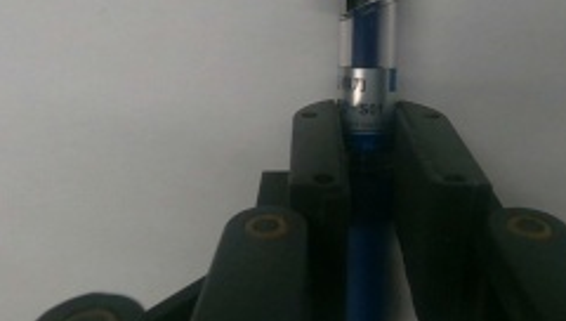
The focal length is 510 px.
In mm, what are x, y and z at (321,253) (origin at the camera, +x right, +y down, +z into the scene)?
(5, 12, 71)

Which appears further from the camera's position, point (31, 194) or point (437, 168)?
point (31, 194)

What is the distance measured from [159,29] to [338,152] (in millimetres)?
62

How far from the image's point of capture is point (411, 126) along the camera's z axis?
81 millimetres

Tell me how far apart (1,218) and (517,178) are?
128mm

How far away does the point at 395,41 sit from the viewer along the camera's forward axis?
10.1 centimetres

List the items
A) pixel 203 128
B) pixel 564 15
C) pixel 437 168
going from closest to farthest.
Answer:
pixel 437 168 → pixel 564 15 → pixel 203 128

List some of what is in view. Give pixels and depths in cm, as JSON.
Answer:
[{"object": "blue pen", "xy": [362, 5], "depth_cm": 8.3}]

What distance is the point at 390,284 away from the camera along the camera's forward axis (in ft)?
0.329

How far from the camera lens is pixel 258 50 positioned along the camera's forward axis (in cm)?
11.1

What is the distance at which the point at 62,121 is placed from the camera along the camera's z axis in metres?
0.129

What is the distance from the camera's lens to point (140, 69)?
120mm

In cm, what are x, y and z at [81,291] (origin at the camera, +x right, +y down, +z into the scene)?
(-5.2, 3.4, 13.9)

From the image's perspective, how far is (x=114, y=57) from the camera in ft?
0.396

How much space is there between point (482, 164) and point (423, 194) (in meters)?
0.041

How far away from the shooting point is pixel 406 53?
0.103 m

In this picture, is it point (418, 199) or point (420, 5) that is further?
point (420, 5)
